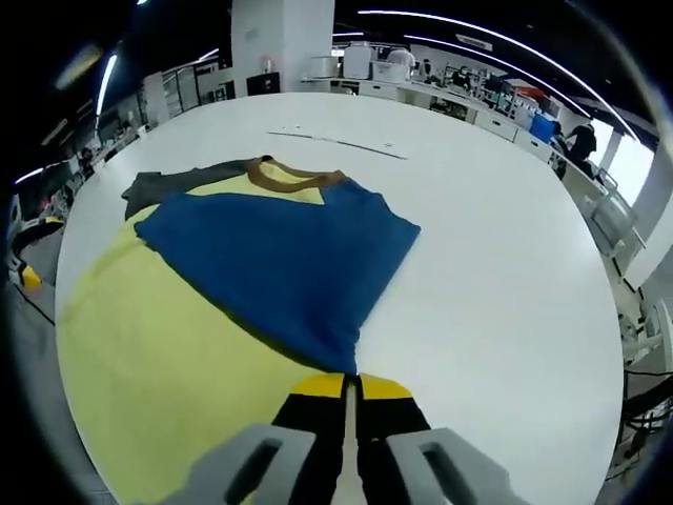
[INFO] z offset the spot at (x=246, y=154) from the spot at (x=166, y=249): 14.2cm.
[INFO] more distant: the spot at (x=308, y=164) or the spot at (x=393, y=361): The spot at (x=308, y=164).
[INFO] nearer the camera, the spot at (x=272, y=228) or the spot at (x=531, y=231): The spot at (x=272, y=228).
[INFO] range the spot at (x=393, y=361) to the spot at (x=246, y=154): 36.7cm.
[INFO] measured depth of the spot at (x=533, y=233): 22.0cm.
